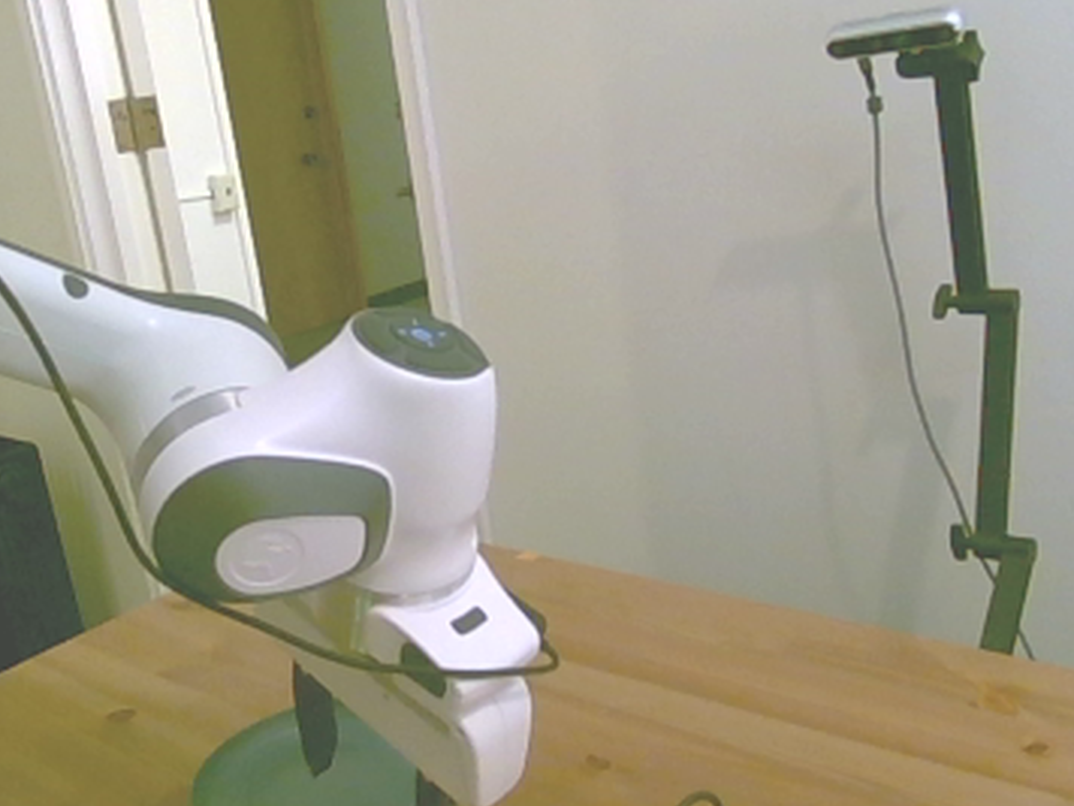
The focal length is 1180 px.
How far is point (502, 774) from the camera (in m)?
0.631
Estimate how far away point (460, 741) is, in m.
0.625
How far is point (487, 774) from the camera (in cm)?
61.8
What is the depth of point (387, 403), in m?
0.544
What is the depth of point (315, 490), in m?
0.530
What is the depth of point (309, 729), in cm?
74.7
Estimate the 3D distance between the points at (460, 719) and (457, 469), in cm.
13.6
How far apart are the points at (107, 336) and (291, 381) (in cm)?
10.6
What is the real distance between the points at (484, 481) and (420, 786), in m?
0.204
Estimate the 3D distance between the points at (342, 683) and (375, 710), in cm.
2.9
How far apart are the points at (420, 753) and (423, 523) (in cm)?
15.5
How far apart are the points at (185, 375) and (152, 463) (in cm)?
5.1
